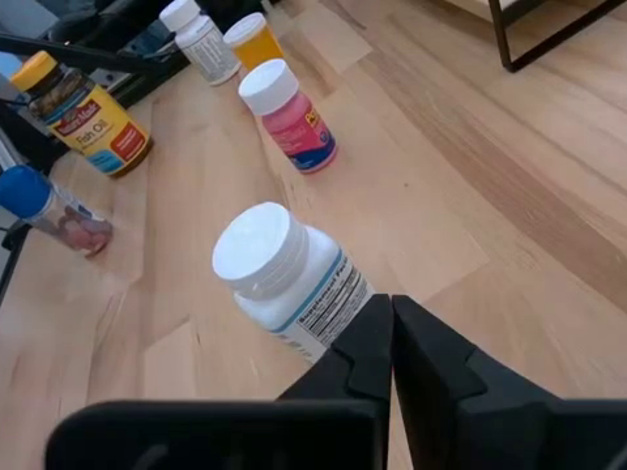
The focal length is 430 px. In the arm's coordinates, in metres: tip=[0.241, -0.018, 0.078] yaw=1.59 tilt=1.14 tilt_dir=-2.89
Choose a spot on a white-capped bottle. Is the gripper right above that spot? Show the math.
White-capped bottle: at (285, 277)
Where the gripper would land: (483, 422)
Error right in the picture ≈ -0.054 m
Error up in the picture ≈ 0.043 m
Picture right, in the arm's axes = (cos(yaw), sin(yaw)) = (cos(1.59), sin(1.59)) = (-0.019, 1.000)
Picture up, in the arm's axes = (-sin(yaw), cos(yaw)) = (-1.000, -0.019)
Move = error right × picture right + error up × picture up = -0.054 × (-0.019, 1.000) + 0.043 × (-1.000, -0.019) = (-0.042, -0.055) m
New position = tip + move = (0.241, -0.018) + (-0.042, -0.055) = (0.199, -0.073) m
Distance to move = √((-0.042)² + (-0.055)²) = 0.069 m
Lined up (within 0.02 m)? 0.069 ≥ 0.02, so no
